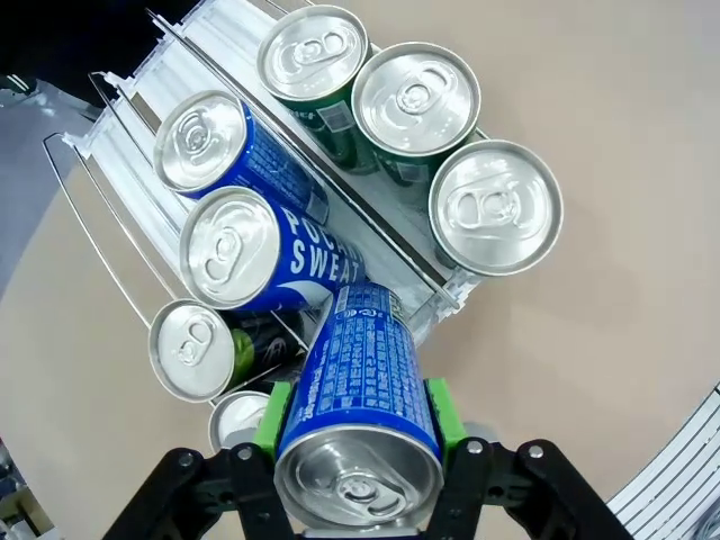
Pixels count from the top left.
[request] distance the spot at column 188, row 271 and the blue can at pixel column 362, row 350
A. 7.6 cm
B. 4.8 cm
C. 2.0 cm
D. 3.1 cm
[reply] A
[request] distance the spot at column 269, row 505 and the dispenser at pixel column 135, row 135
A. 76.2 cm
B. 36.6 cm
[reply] B
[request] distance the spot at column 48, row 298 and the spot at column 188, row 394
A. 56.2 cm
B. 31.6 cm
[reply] B
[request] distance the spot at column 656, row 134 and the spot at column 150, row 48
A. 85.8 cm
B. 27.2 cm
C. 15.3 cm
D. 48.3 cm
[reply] D
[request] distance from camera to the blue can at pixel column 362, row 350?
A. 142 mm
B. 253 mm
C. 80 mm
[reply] A
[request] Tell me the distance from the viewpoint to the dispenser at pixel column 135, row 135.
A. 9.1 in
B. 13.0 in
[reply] B
